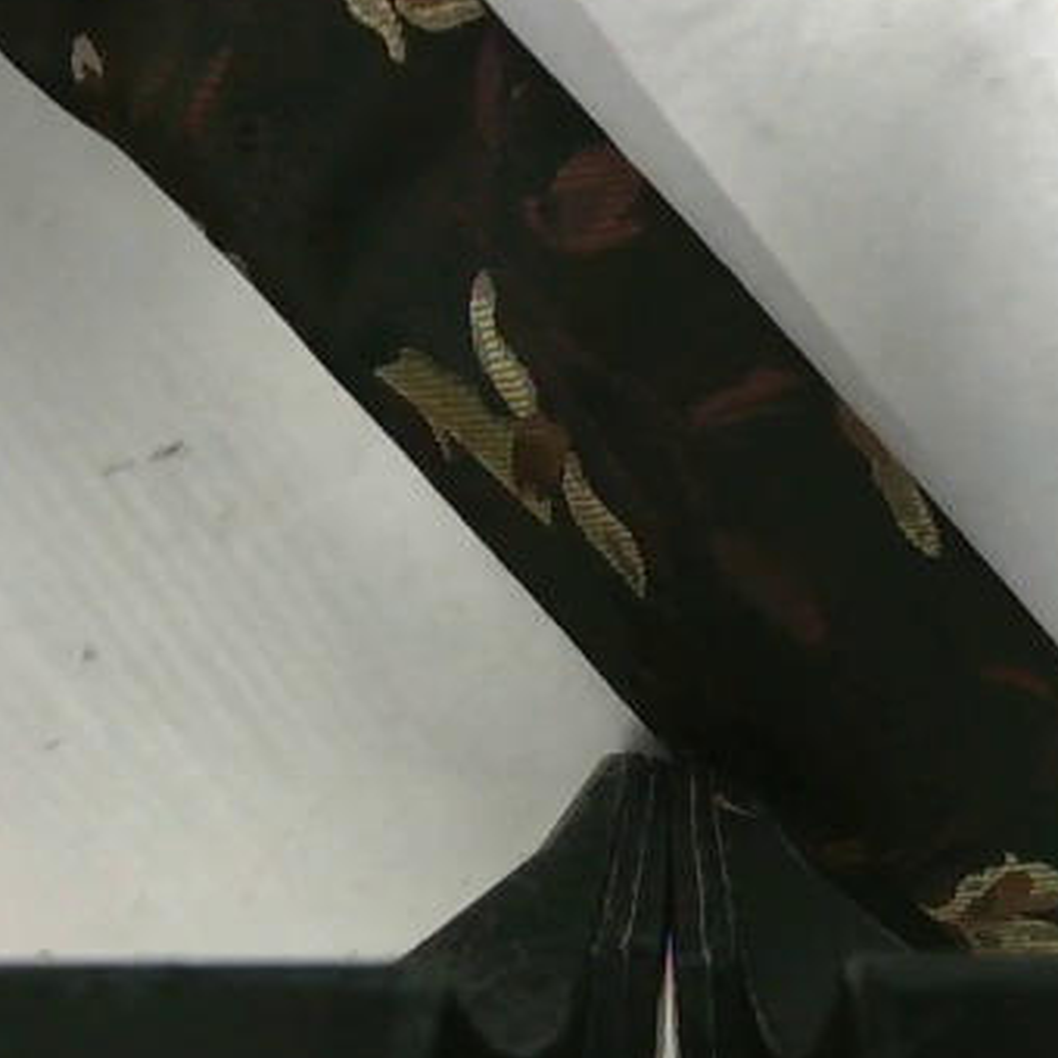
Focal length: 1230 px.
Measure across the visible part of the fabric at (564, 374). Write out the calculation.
True span: about 4.0 cm
Edges: (443, 492), (700, 243)
Span in the image = sqrt((700 - 443)^2 + (492 - 243)^2) = 358 px
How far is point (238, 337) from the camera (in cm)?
14.0
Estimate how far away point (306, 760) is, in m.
0.16
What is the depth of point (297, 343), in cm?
13.9
